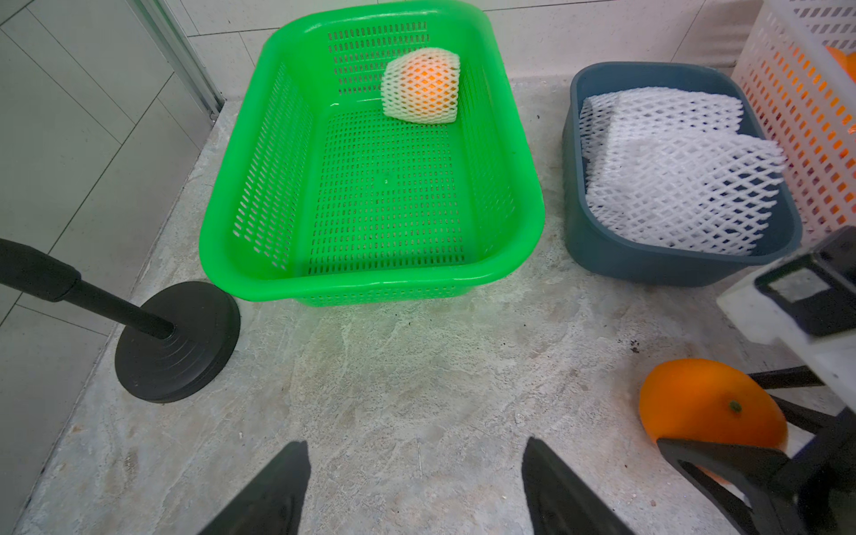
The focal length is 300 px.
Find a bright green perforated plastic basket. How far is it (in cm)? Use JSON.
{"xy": [370, 281], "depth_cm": 20.1}
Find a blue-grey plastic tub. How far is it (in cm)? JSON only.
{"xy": [648, 274], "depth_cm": 26.7}
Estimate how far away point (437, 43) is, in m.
0.391
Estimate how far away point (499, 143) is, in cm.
26.7
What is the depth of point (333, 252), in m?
0.326
